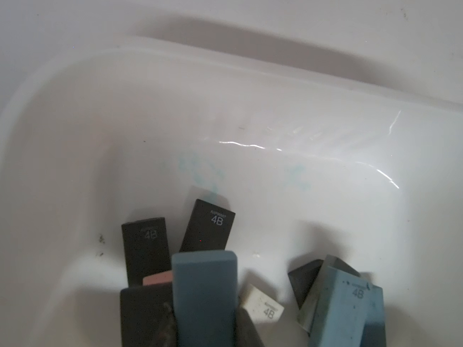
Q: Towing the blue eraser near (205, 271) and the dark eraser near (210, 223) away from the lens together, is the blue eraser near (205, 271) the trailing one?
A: Yes.
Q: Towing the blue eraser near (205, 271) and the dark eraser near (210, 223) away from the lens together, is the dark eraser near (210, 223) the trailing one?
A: No.
